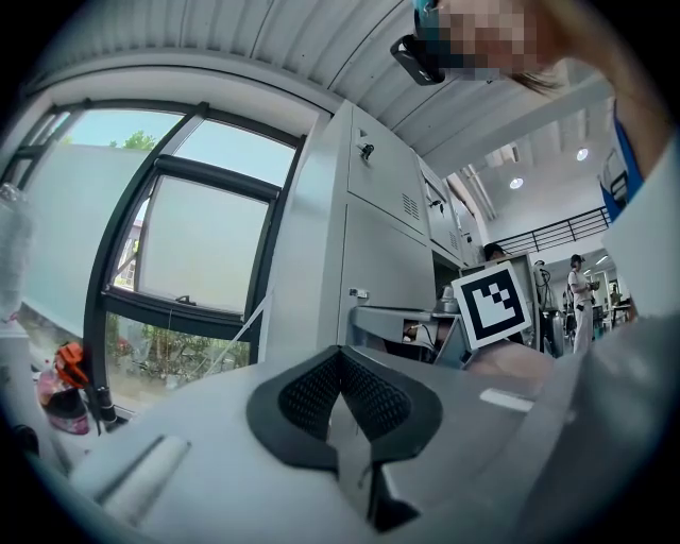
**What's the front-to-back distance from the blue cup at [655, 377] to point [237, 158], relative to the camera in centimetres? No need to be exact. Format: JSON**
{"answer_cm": null}

**Is a grey locker bank visible? Format: JSON**
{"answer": true}

**I'm wondering how far point [387, 200] is from point [282, 139]. Answer in centimetres. No need to be exact. Format: JSON**
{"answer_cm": 140}

